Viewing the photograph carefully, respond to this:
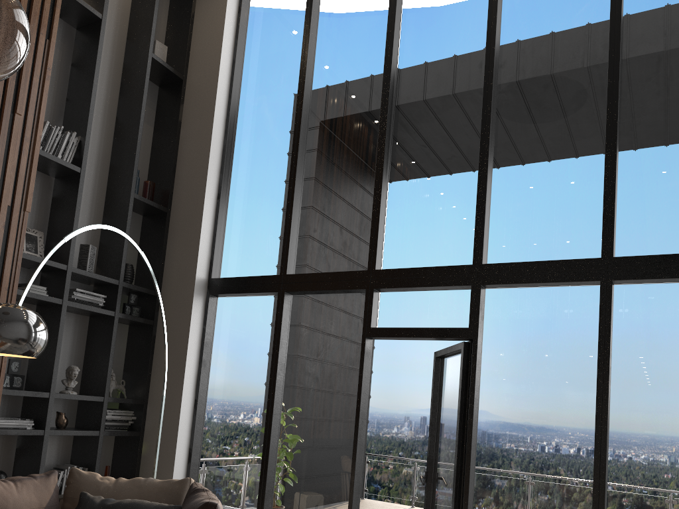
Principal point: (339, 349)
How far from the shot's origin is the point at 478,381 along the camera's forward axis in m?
4.15

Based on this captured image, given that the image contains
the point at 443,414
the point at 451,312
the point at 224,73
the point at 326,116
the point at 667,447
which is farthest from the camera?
the point at 224,73

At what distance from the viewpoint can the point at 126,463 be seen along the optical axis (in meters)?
5.37

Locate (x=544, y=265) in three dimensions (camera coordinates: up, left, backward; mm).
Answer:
(571, -1397, -3964)

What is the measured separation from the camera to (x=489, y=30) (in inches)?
173

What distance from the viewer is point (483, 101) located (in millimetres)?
4346

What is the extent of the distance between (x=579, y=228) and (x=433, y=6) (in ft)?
7.63

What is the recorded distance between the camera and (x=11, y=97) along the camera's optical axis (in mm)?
4057

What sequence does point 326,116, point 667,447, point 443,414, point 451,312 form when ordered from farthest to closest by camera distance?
point 326,116, point 443,414, point 451,312, point 667,447

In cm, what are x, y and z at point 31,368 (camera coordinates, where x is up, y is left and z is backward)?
(-16, 250, -470)

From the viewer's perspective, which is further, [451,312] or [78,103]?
[78,103]

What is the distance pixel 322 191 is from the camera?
5086 millimetres

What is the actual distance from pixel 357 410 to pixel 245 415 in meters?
1.18

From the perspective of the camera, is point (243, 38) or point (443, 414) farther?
point (243, 38)

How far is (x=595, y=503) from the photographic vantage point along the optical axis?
11.8 ft

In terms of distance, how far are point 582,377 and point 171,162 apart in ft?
13.8

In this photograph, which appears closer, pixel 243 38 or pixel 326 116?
pixel 326 116

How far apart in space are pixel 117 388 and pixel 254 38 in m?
3.66

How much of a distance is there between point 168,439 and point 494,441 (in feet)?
9.41

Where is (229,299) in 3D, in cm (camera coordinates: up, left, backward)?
(47, 104, -544)

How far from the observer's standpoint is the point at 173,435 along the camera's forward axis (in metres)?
5.19

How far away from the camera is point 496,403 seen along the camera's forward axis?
4.10 metres

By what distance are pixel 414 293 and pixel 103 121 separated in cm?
330
